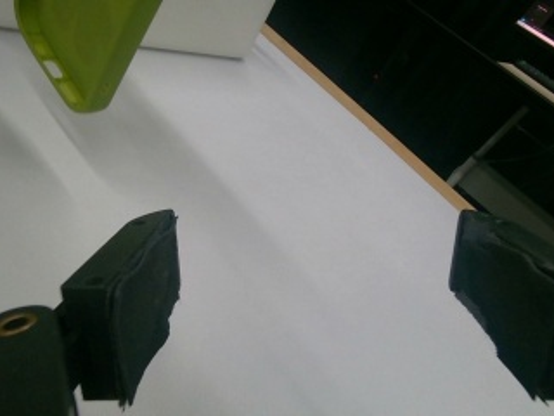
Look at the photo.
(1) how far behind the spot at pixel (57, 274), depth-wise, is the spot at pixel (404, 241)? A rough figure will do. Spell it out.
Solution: fifteen centimetres
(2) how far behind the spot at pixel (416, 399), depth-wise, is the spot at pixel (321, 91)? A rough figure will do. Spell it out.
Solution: twenty-eight centimetres
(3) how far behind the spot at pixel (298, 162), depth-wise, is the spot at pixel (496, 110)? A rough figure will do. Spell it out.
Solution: one hundred twenty-eight centimetres
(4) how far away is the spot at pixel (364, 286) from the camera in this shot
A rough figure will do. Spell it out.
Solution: twenty-six centimetres
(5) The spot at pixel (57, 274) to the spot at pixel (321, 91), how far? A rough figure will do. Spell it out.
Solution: forty centimetres
